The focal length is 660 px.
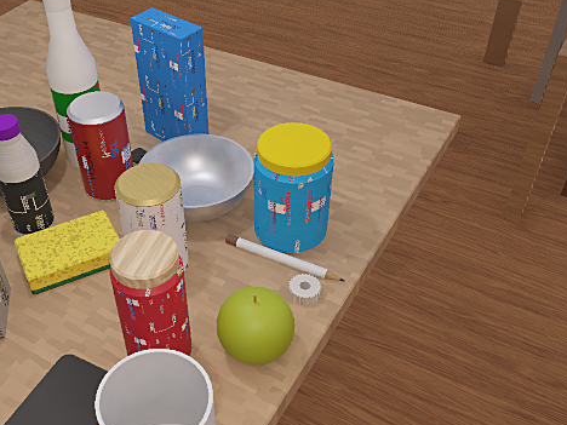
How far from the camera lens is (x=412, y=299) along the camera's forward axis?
1.767 metres

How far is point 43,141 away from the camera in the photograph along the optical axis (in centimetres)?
85.4

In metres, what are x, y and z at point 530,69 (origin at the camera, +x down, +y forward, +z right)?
(-0.539, 2.627, 0.919)

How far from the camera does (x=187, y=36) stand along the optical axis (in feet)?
2.509

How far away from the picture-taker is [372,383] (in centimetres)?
157.4

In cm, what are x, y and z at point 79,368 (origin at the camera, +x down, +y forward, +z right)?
(14.9, 61.4, -19.5)

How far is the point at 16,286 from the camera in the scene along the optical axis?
2.285 feet

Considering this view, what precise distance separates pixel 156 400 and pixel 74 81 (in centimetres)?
40.4

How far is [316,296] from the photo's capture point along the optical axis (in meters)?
0.688

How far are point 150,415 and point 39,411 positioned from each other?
10.6 cm

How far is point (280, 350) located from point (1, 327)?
11.05 inches

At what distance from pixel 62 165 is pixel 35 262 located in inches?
8.07

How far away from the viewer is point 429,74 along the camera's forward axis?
8.513ft

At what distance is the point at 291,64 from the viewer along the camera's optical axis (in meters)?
2.639

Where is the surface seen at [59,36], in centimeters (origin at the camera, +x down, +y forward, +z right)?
(-20.3, 73.8, -25.7)

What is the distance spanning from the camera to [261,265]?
732mm
